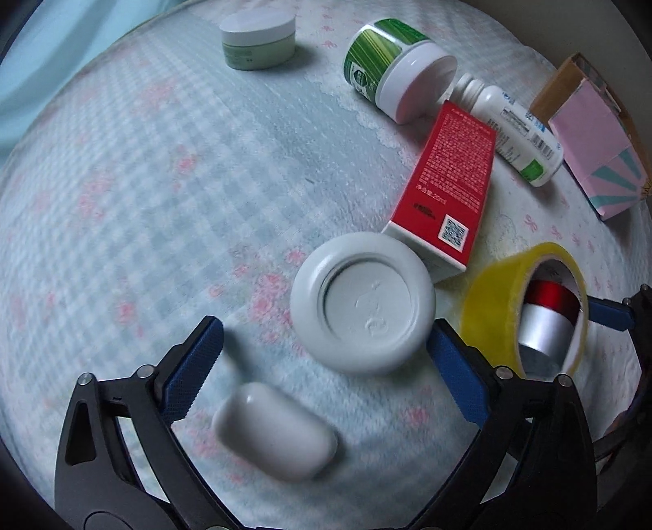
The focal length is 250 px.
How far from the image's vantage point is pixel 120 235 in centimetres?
12.2

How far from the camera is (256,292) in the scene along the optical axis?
121 millimetres

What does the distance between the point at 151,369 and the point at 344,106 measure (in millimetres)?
190

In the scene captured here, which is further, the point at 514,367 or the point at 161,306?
the point at 161,306

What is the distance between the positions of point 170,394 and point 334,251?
0.078 meters

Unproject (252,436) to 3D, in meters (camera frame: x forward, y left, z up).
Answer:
(0.089, 0.035, -0.087)

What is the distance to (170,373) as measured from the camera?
67 mm

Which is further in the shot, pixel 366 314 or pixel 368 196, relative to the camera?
pixel 368 196

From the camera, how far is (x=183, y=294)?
0.384 ft

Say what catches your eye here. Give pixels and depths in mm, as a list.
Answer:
- green-labelled tub [387,61]: 119 mm
- small white capsule-shaped case [275,434]: 90 mm
- pale green cream jar [258,39]: 143 mm
- round white jar [362,301]: 88 mm
- pale checked blanket [142,183]: 132 mm

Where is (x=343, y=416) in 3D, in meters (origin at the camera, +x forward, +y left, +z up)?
(0.106, -0.009, -0.083)

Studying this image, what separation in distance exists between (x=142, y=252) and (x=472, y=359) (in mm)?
175

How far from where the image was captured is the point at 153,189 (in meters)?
0.132

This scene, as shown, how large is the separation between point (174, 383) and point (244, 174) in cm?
11.6

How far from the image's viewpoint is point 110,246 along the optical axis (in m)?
0.119

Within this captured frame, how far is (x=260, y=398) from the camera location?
99mm

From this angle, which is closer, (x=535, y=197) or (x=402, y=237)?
(x=402, y=237)

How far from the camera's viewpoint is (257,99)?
15.7cm
